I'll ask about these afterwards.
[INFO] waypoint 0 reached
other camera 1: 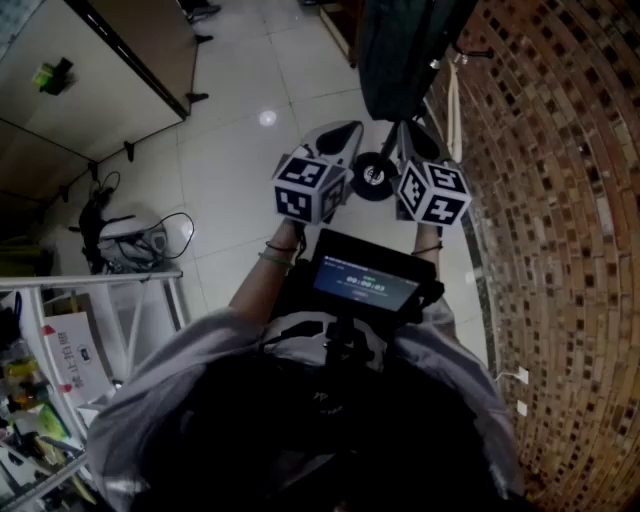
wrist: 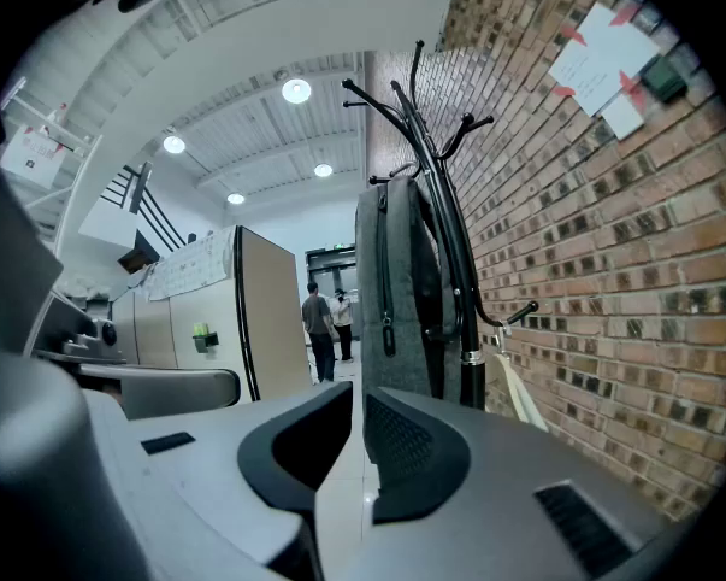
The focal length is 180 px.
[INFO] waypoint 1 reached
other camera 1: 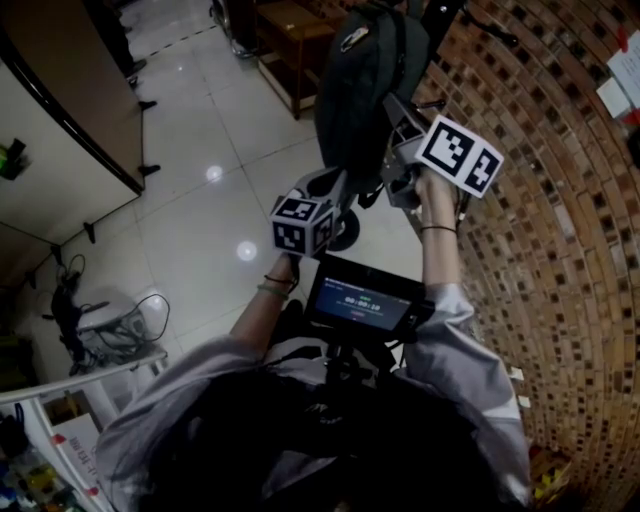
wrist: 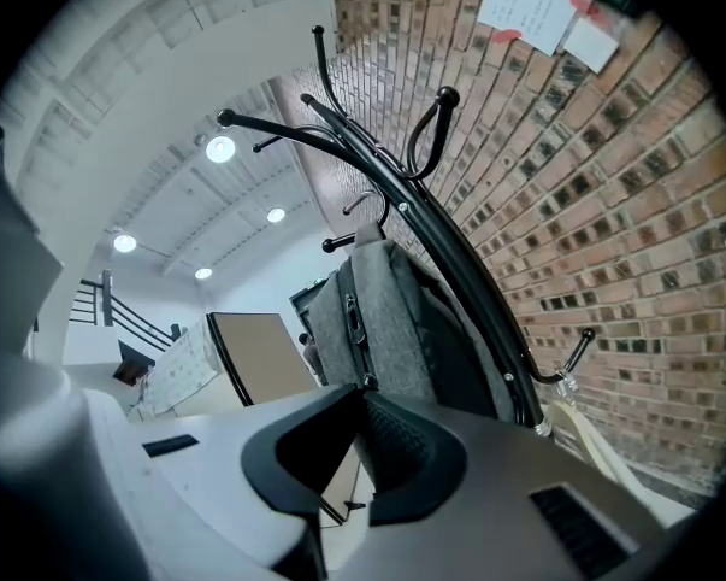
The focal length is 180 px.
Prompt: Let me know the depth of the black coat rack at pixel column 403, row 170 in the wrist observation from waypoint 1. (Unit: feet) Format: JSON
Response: {"answer_ft": 0.6}

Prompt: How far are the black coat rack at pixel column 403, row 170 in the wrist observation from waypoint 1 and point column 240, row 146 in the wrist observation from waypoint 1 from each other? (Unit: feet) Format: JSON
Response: {"answer_ft": 14.9}

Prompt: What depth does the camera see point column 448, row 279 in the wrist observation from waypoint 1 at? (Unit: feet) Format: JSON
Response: {"answer_ft": 0.6}

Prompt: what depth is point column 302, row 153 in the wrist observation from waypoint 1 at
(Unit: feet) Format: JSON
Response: {"answer_ft": 9.2}

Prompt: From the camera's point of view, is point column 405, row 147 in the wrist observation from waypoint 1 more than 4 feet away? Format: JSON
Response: {"answer": false}

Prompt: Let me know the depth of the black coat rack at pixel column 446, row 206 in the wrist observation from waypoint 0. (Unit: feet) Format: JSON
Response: {"answer_ft": 1.0}

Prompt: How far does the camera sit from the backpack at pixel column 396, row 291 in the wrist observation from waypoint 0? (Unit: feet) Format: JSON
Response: {"answer_ft": 0.6}

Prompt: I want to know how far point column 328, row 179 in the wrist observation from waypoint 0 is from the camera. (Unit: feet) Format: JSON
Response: {"answer_ft": 16.4}

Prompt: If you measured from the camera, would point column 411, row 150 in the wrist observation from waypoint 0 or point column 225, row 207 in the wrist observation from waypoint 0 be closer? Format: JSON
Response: {"answer": "point column 411, row 150 in the wrist observation from waypoint 0"}

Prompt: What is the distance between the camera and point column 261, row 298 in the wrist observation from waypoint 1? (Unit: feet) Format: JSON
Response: {"answer_ft": 16.1}

